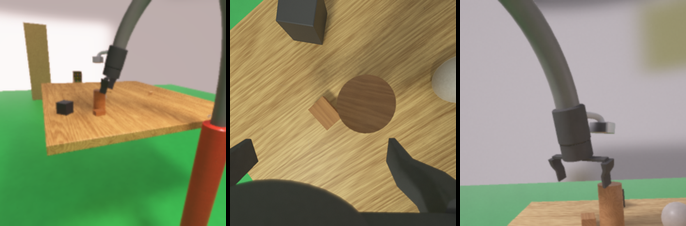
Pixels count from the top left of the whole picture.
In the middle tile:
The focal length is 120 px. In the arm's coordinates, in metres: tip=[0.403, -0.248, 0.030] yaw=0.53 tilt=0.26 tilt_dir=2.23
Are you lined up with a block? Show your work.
Block: at (324, 112)
Where the gripper would land: (334, 127)
Offset right in the image ≈ -0.011 m
Offset up in the image ≈ 0.025 m
Image right, in the arm's axes = (cos(yaw), sin(yaw)) = (cos(0.53), sin(0.53)) = (0.863, 0.506)
Image up, in the arm's axes = (-sin(yaw), cos(yaw)) = (-0.506, 0.863)
Move = offset right * image right + offset up * image up = -0.011 * (0.863, 0.506) + 0.025 * (-0.506, 0.863) = (-0.022, 0.016) m
Goal = tip + move = (0.403, -0.248) + (-0.022, 0.016) = (0.381, -0.232) m
Distance to move = sqrt((-0.022)^2 + 0.016^2) = 0.027 m
Lined up (within 0.02 m)? 0.027 >= 0.02, so no
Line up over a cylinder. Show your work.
Cylinder: at (366, 103)
Where the gripper would land: (334, 127)
Offset right in the image ≈ 0.038 m
Offset up in the image ≈ 0.038 m
Image right, in the arm's axes = (cos(yaw), sin(yaw)) = (cos(0.53), sin(0.53)) = (0.863, 0.506)
Image up, in the arm's axes = (-sin(yaw), cos(yaw)) = (-0.506, 0.863)
Move = offset right * image right + offset up * image up = 0.038 * (0.863, 0.506) + 0.038 * (-0.506, 0.863) = (0.014, 0.052) m
Goal = tip + move = (0.403, -0.248) + (0.014, 0.052) = (0.417, -0.196) m
Distance to move = sqrt(0.014^2 + 0.052^2) = 0.054 m
Lined up already (within 0.02 m)? 0.054 >= 0.02, so no
